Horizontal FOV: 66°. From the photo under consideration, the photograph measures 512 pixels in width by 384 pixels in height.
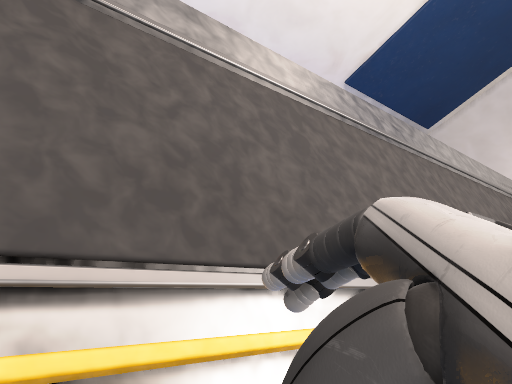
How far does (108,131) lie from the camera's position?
0.538 m

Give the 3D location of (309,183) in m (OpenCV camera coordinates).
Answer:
(0.109, -0.017, 0.804)

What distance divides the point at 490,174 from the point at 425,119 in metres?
2.611

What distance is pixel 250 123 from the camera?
0.793 metres

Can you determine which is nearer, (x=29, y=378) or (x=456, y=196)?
(x=29, y=378)

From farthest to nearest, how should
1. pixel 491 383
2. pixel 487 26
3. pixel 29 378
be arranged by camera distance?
pixel 487 26 → pixel 29 378 → pixel 491 383

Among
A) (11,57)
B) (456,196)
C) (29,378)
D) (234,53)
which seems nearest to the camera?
(29,378)

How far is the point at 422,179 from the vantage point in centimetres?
128.9

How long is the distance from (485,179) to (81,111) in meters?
1.996

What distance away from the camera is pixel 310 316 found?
598 mm

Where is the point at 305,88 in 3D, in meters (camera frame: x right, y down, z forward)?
(0.142, -0.296, 1.129)

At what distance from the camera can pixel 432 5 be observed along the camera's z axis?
318.9 centimetres

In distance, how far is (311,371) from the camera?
85 mm

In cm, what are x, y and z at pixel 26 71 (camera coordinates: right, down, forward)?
(-29.6, -15.5, 50.8)

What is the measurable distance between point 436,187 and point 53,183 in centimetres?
122.5

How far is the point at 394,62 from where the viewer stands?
3620mm

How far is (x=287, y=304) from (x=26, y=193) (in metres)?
0.336

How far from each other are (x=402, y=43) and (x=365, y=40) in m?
0.366

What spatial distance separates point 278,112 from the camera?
0.902 meters

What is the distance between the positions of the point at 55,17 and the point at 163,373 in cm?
53.8

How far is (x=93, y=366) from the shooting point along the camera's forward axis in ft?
1.113

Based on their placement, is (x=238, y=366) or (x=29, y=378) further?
(x=238, y=366)
